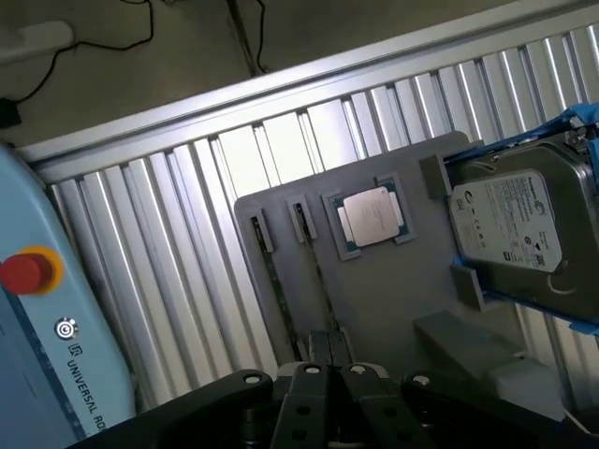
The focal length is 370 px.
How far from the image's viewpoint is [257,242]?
28.5 cm

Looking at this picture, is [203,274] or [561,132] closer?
[561,132]

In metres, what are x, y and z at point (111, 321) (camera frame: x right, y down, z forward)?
(-0.164, 0.081, 0.320)

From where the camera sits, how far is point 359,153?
31.9cm

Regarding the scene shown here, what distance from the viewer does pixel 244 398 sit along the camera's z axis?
0.094 m

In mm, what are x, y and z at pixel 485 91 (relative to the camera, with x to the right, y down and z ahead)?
(167, -124, 328)

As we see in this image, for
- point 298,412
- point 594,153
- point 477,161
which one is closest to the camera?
point 298,412

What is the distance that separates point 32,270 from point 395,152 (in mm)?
291

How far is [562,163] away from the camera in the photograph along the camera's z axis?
175 millimetres

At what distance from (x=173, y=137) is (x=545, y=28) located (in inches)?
13.29

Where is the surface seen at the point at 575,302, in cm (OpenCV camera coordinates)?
(14.9, 4.0, 19.6)

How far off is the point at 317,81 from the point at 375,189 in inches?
4.30

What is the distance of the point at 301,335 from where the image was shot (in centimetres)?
31.3

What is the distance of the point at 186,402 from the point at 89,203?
289 millimetres

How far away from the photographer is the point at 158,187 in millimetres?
318

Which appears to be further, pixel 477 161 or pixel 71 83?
pixel 71 83

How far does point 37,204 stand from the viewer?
274mm

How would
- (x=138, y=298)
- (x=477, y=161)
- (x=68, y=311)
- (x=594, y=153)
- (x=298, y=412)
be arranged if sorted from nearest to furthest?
1. (x=298, y=412)
2. (x=594, y=153)
3. (x=477, y=161)
4. (x=68, y=311)
5. (x=138, y=298)

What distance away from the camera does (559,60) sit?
32.2 cm

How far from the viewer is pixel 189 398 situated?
3.52 inches

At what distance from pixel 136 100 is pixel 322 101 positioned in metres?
1.072

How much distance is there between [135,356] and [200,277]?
9.1cm

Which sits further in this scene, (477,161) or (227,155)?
(227,155)
